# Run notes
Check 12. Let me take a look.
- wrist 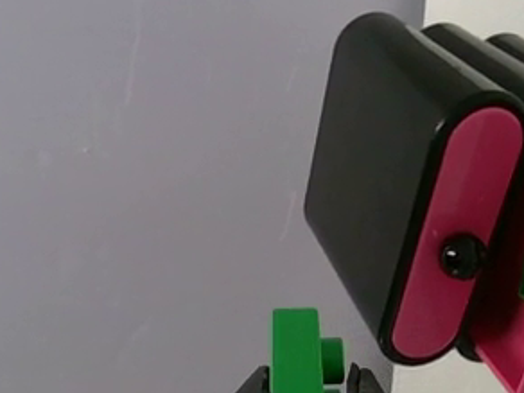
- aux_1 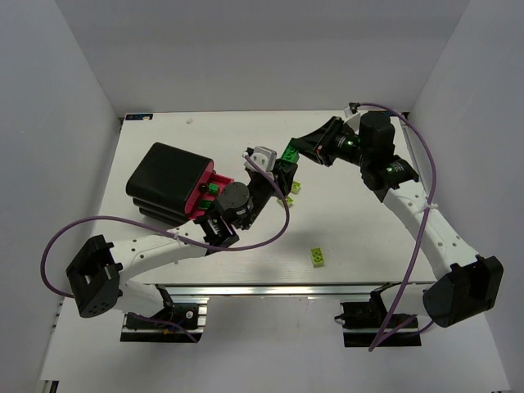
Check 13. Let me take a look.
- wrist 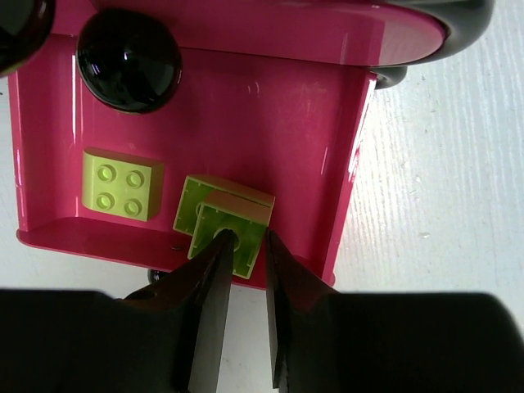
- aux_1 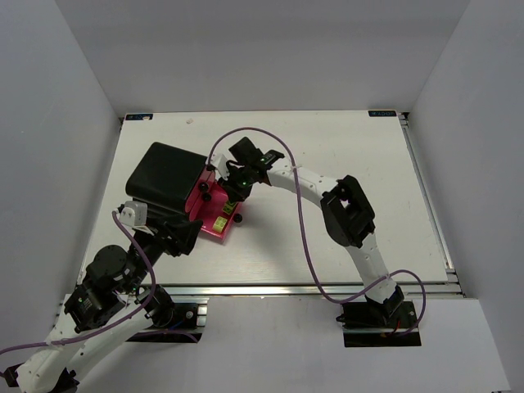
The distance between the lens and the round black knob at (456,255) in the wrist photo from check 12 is 0.431m.
